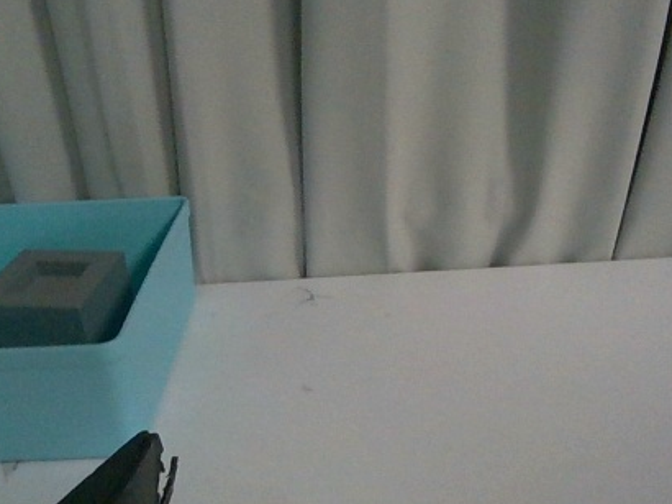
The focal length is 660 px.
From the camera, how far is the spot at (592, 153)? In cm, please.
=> 61.4
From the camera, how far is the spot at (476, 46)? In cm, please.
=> 56.6
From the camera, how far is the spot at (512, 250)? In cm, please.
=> 67.7
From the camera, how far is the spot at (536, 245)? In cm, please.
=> 67.1
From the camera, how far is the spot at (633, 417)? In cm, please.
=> 47.6
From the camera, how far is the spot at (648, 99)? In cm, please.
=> 58.4
